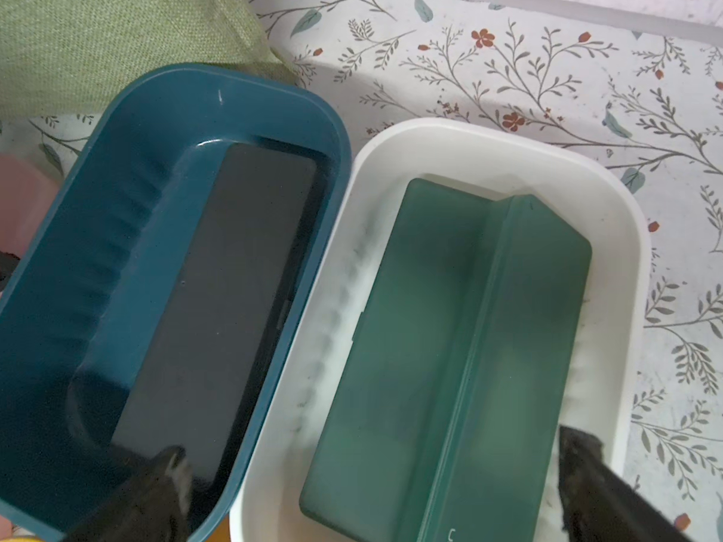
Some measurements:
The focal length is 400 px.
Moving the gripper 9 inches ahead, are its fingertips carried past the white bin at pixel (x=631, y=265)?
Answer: yes
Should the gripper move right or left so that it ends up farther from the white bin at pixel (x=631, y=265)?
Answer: left
